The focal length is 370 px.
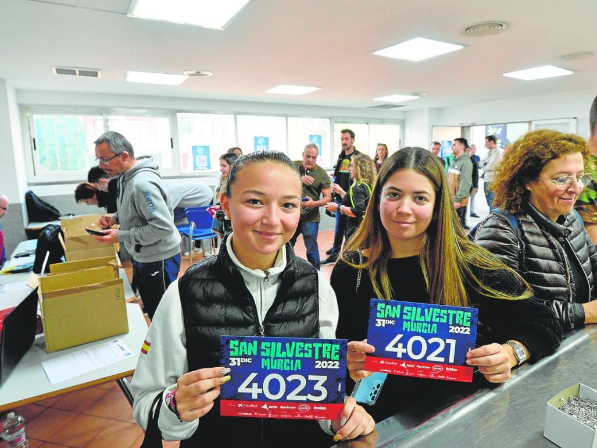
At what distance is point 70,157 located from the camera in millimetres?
6796

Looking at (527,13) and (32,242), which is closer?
(527,13)

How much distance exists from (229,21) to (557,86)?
6346 millimetres

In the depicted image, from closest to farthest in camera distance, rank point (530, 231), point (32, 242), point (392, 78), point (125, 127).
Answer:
1. point (530, 231)
2. point (32, 242)
3. point (392, 78)
4. point (125, 127)

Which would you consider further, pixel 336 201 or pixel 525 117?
pixel 525 117

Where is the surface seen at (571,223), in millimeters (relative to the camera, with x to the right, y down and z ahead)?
(1159, -4, 1500)

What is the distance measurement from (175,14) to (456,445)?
3.04 meters

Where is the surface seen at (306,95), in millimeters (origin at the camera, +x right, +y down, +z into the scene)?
(168, -2438, 7050)

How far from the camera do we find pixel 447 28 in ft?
9.93

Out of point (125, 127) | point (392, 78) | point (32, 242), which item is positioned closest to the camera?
point (32, 242)

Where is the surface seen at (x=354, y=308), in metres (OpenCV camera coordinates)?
(0.19, 0.27, 1.20)

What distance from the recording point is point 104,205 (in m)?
4.55

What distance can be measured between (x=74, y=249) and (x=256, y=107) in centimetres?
578

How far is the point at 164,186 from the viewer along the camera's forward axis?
108 inches

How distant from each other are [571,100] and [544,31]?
537cm

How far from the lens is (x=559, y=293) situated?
1.31 metres

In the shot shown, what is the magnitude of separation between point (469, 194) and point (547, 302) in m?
5.44

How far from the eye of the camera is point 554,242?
135 centimetres

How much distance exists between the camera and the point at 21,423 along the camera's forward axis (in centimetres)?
228

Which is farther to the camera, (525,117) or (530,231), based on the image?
(525,117)

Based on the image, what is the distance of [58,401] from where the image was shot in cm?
267

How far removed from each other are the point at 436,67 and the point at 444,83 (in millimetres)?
1419

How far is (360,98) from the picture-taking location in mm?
7311
